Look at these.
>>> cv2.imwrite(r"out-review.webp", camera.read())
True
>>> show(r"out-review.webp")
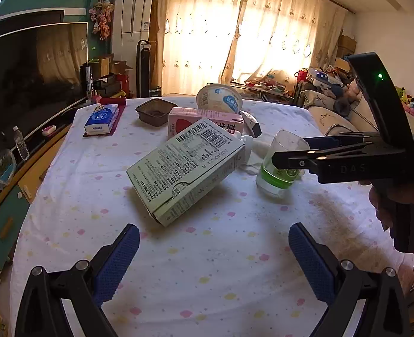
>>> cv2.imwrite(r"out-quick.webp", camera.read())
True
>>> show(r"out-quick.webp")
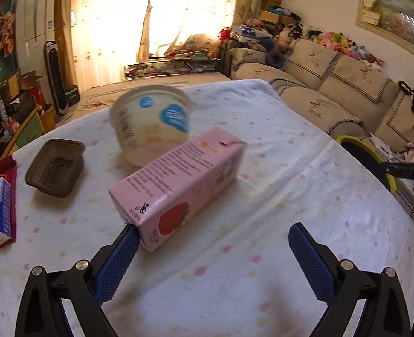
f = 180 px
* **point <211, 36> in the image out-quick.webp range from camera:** 219.8 cm
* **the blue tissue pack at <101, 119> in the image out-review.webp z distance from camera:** 29.8 cm
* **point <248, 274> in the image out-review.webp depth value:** 14.3 cm
